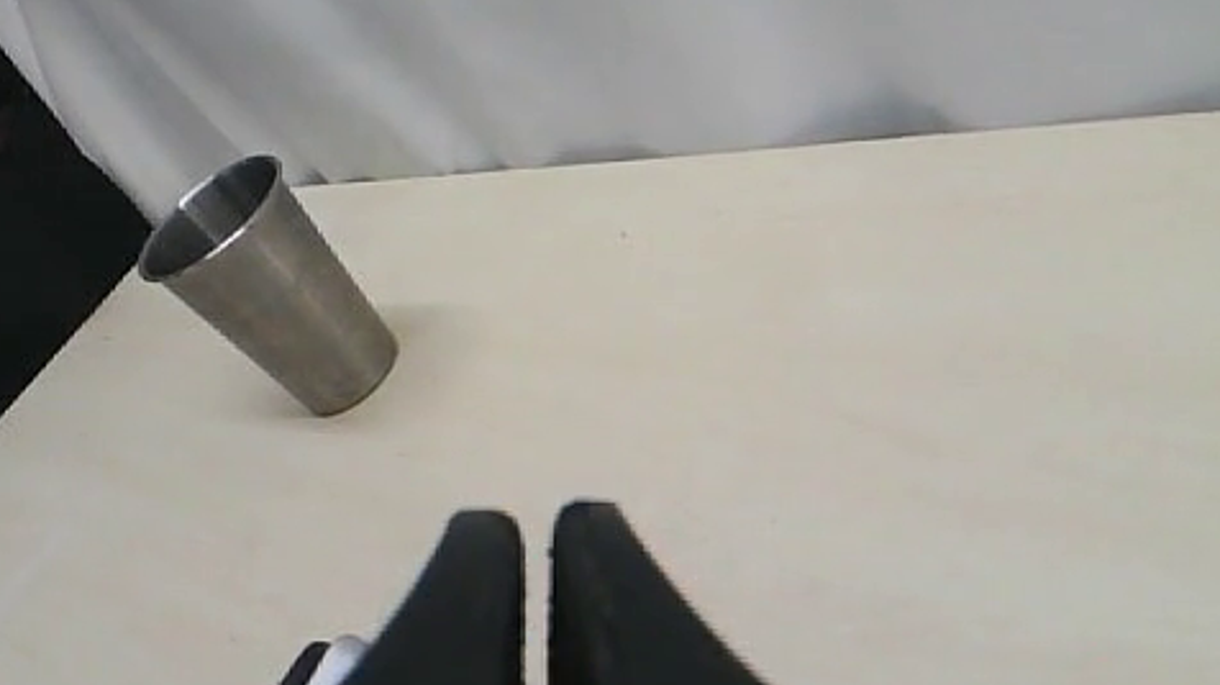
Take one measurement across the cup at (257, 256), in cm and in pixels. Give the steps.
Physical span: about 14.1 cm
Edges: (184, 198), (393, 363)
Span in the image = sqrt((393 - 184)^2 + (363 - 198)^2) = 266 px
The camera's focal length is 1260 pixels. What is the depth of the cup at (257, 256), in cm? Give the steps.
Depth = focal length * physical span / span in the image = 1260 * 14.1 / 266 = 66.8 cm
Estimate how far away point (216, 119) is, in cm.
89.8
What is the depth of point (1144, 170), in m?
0.490
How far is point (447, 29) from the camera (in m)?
0.699
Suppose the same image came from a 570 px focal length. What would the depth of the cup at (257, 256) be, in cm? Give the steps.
Depth = focal length * physical span / span in the image = 570 * 14.1 / 266 = 30.2 cm
